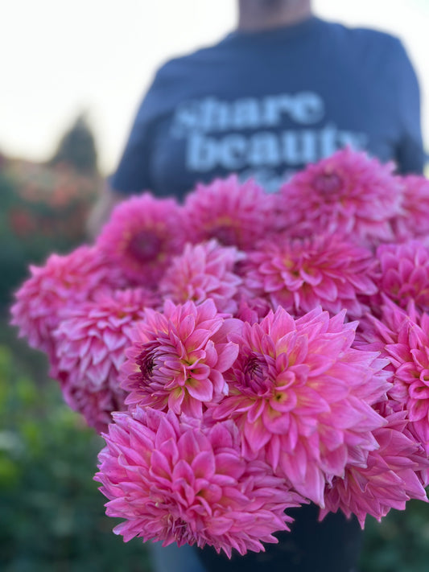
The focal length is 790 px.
The navy t-shirt at (274, 107) appears at a camera distance of 114.7 cm.
